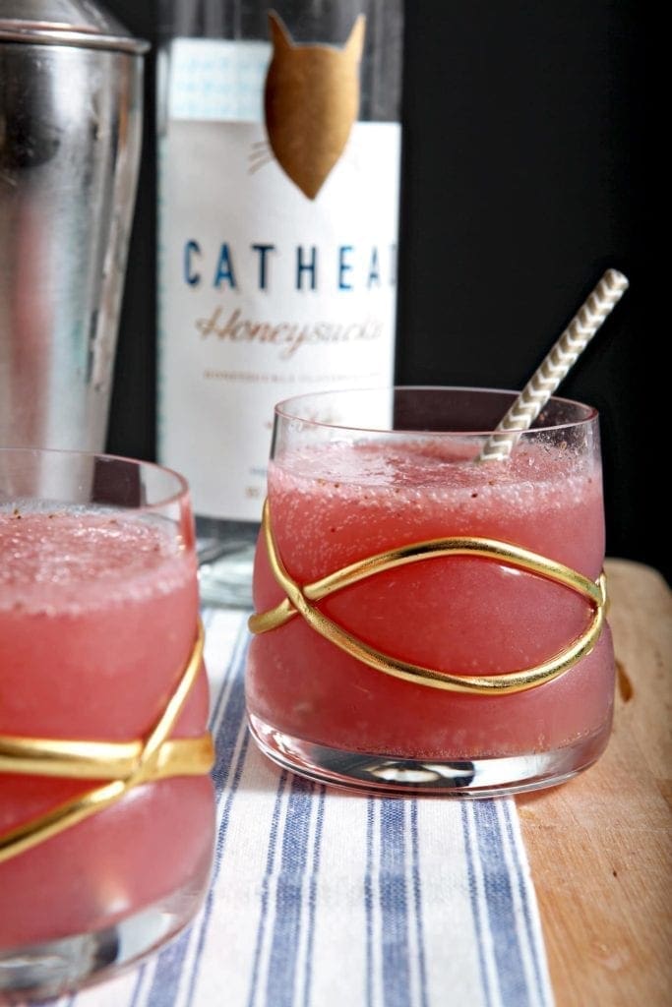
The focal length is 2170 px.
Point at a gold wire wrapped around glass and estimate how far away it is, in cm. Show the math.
Location: (417, 555)
Opposite edges: (254, 616), (601, 627)
Span in pixels = √((601 - 254)² + (627 - 616)²) = 347 px
Actual span ≈ 8.2 cm
Distance from the camera = focal length · actual span / span in pixels = 2170 · 8.2 / 347 = 51.3 cm
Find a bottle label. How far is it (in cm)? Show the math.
Location: (263, 284)
Opposite edges: (226, 517), (267, 50)
Span in pixels = √((267 - 226)² + (517 - 50)²) = 469 px
Actual span ≈ 14.4 cm
Distance from the camera = focal length · actual span / span in pixels = 2170 · 14.4 / 469 = 66.6 cm
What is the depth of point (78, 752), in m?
0.441
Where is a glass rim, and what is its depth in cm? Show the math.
Location: (325, 424)
Opposite edges: (274, 409), (596, 415)
Span in pixels = √((596 - 274)² + (415 - 409)²) = 322 px
Actual span ≈ 8.1 cm
Distance from the camera = focal length · actual span / span in pixels = 2170 · 8.1 / 322 = 54.6 cm
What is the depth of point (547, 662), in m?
0.520
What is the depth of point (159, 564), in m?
0.457
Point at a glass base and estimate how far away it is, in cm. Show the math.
Location: (429, 768)
Opposite edges: (260, 747), (583, 768)
Span in pixels = √((583 - 260)² + (768 - 747)²) = 324 px
Actual span ≈ 7.9 cm
Distance from the camera = focal length · actual span / span in pixels = 2170 · 7.9 / 324 = 52.9 cm
